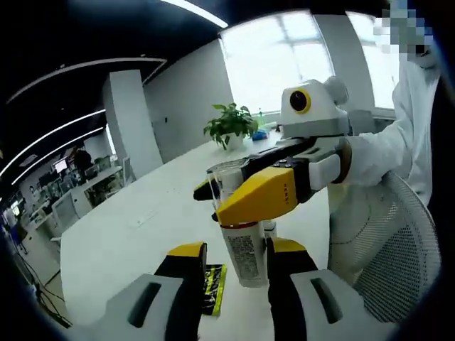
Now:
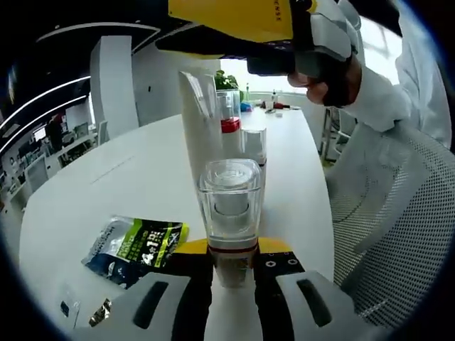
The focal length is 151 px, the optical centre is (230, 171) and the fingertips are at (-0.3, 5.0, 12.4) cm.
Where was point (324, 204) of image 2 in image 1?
[324, 235]
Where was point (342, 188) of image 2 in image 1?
[343, 220]
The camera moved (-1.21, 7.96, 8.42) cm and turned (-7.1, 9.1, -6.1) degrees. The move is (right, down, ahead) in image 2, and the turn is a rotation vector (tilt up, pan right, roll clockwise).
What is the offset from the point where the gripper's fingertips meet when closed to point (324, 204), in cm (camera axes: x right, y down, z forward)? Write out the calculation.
Match in image 1: (324, 235)
Lens distortion: too large to triangulate
Depth ≈ 21.3 cm
Right of the camera ≈ 15.6 cm
Down from the camera ≈ 5.5 cm
From the fingertips = (right, down, depth) - fingertips = (15.6, 5.5, 21.3) - (-0.3, 5.0, 12.4) = (15.9, 0.5, 8.9) cm
Between the fingers? no
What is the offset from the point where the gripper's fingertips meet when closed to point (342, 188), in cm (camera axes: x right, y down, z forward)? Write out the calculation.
Match in image 1: (343, 220)
Lens distortion: too large to triangulate
Depth ≈ 23.1 cm
Right of the camera ≈ 21.4 cm
Down from the camera ≈ 3.3 cm
From the fingertips = (right, down, depth) - fingertips = (21.4, 3.3, 23.1) - (-0.3, 5.0, 12.4) = (21.7, -1.7, 10.7) cm
Between the fingers? no
